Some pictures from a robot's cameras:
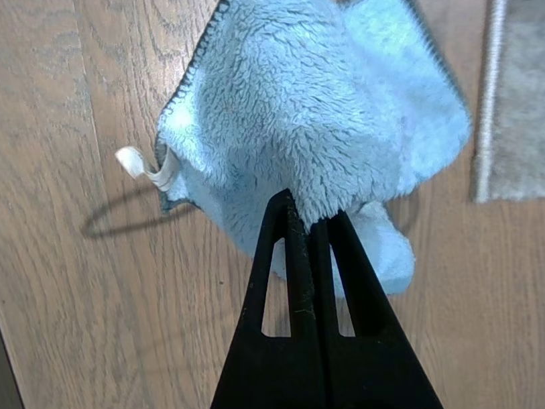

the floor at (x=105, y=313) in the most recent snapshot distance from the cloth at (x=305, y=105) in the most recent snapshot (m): 0.309
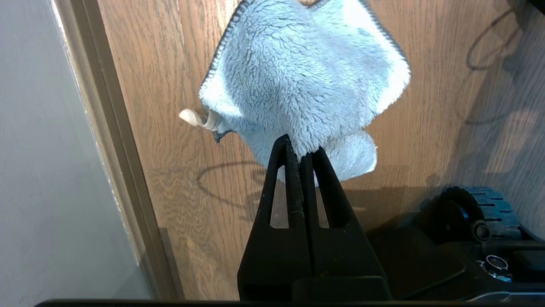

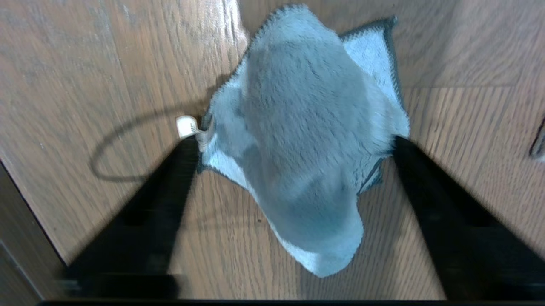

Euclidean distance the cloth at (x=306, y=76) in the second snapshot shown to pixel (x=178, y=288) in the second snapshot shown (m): 0.682
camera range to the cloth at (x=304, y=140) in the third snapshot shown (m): 0.125
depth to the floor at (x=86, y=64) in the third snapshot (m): 0.174
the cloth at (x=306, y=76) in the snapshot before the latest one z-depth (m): 0.140
